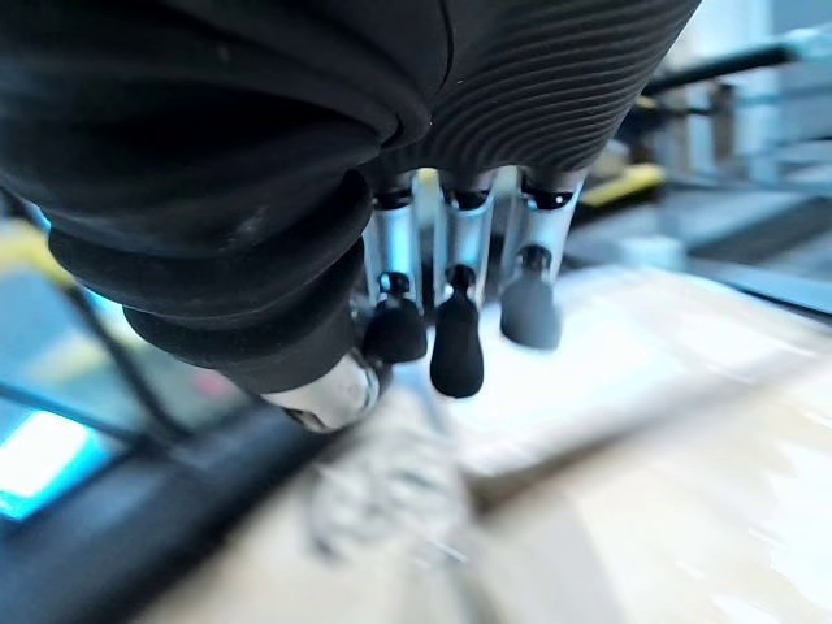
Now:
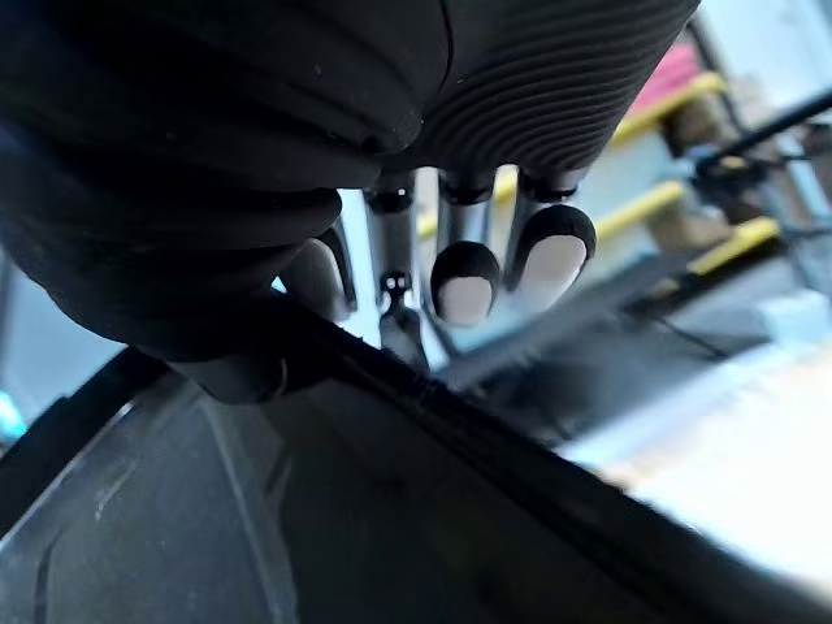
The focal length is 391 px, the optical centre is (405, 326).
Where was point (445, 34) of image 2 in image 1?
on the gripper
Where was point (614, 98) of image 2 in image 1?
on the gripper
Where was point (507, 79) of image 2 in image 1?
on the gripper
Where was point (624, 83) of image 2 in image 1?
on the gripper
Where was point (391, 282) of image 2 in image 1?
moved
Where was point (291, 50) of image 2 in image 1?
on the gripper
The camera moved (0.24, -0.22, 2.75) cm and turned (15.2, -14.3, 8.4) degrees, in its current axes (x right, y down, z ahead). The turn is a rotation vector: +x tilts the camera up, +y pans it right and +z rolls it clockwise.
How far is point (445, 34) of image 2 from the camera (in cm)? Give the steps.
In image 1: it moves with the camera, so can't triangulate
Depth ≈ 4.9 cm
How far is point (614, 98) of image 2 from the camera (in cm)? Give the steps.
In image 1: it moves with the camera, so can't triangulate
Depth ≈ 6.8 cm
